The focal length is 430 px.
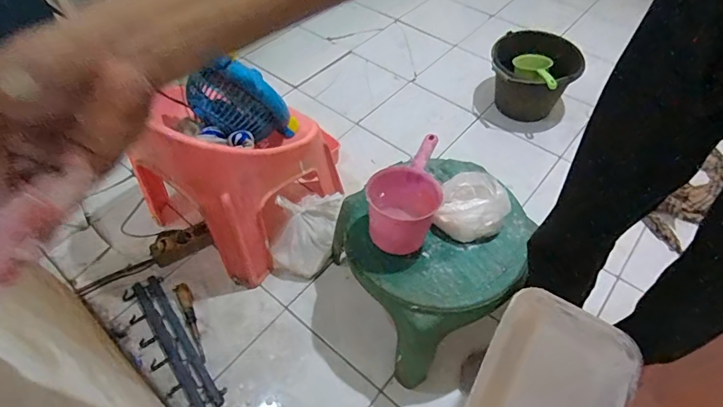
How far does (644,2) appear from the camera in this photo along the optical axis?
70.70 inches

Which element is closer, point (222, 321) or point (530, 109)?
point (222, 321)

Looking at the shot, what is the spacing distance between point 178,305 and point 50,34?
931 mm

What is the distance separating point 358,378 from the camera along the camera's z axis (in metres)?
0.953

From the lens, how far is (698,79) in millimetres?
488

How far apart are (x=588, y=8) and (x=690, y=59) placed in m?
1.599

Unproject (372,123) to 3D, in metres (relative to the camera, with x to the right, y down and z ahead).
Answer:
(0.038, -0.261, 1.406)

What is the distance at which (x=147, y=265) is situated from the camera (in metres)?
1.111

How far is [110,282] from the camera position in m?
1.085

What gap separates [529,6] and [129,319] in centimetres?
189.7

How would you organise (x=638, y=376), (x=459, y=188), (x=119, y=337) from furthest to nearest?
(x=119, y=337)
(x=459, y=188)
(x=638, y=376)

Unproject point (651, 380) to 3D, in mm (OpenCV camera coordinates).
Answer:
(241, 147, 348)

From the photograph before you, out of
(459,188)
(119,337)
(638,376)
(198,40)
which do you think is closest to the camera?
(198,40)

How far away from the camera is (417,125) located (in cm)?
140.4

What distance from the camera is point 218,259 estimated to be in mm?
1127

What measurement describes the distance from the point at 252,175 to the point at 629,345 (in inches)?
29.70

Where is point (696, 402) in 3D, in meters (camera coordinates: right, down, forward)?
(0.260, 0.154, 0.324)

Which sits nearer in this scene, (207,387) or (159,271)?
(207,387)

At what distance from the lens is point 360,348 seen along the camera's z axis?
39.22 inches

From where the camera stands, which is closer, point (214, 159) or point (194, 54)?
point (194, 54)

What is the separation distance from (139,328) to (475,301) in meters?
0.770

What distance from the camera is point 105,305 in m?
1.069

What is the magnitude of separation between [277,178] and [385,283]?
1.202ft
